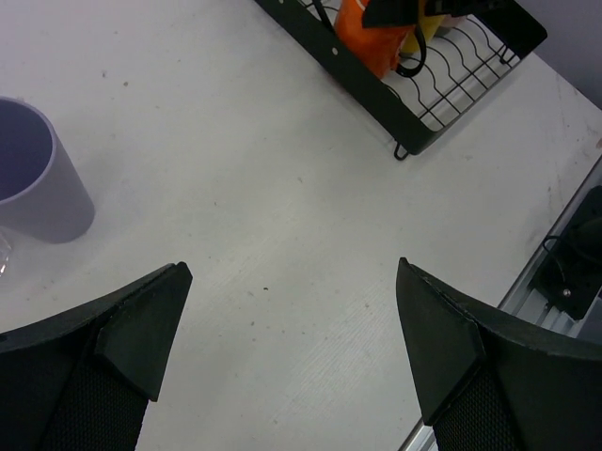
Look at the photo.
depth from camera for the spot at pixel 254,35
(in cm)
That's 48 cm.

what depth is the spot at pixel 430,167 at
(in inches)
19 in from the camera.

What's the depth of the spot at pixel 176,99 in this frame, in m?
Around 0.43 m.

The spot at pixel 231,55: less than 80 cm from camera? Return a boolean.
True

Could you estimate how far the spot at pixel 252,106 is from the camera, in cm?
Looks like 45 cm.

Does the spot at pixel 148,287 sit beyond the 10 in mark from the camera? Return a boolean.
False

